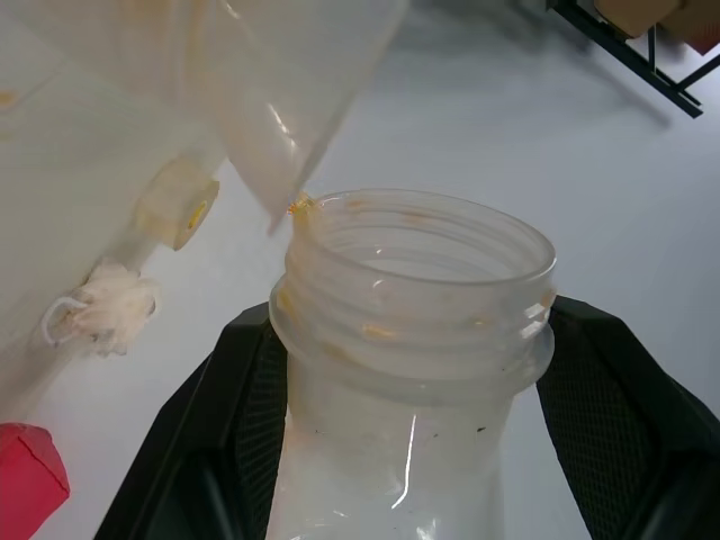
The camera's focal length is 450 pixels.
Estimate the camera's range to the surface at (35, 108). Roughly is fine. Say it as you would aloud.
Ten inches
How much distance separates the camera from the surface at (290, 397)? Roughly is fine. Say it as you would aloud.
Three inches
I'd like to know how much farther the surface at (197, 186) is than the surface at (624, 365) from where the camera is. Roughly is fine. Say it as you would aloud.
Nineteen inches
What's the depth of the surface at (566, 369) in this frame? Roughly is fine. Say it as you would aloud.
Three inches
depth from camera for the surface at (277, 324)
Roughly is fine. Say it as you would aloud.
Three inches
